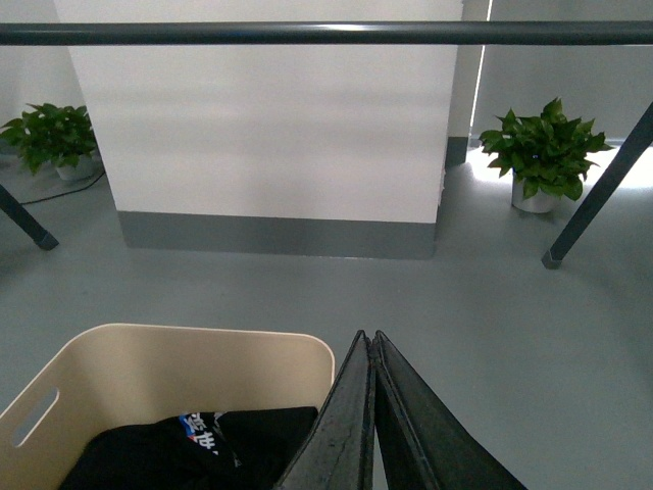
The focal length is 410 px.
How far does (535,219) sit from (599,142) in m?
0.291

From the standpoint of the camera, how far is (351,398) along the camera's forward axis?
0.074m

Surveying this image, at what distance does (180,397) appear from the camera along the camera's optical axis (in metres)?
0.630

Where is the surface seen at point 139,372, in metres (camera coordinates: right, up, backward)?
(-0.280, -0.182, -0.602)

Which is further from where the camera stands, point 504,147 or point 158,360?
point 504,147

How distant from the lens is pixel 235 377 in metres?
0.598

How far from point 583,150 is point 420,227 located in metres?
0.626

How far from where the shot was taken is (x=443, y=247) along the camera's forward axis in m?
1.197

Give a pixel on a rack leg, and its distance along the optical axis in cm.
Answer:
(597, 195), 86.8 cm

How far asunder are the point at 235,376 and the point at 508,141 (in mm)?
1155

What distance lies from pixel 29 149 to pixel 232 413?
1662 mm

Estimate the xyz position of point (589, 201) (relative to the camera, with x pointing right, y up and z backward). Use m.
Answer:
(0.580, 0.107, -0.892)

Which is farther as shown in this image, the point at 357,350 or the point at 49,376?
the point at 49,376

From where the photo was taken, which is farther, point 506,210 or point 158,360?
point 506,210

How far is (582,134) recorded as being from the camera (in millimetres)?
1256

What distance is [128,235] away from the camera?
1216 millimetres

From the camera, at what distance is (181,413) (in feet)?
2.122

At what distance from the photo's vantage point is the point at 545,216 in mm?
1359
